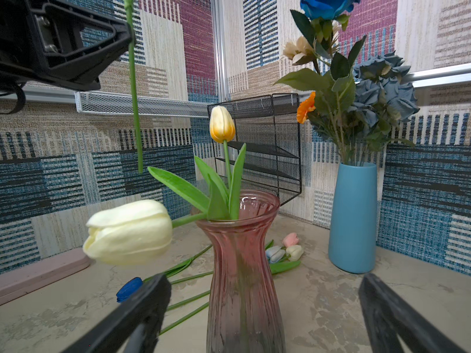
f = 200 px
Getting the drooping white tulip at (129, 232) to the yellow tulip at (222, 124) means moving it which way on screen, right or left?
A) right B) left
A)
Would the gripper's fingertips pass the yellow tulip at (222, 124) on a forward move of 12 cm?
A) Yes B) No
B)
In the image, should the yellow tulip at (222, 124) move up or down to reach the drooping white tulip at (129, 232)?
A) up B) down
B)
Would 6 cm of travel straight ahead put the fingertips short of the drooping white tulip at (129, 232)?
A) Yes B) No
B)
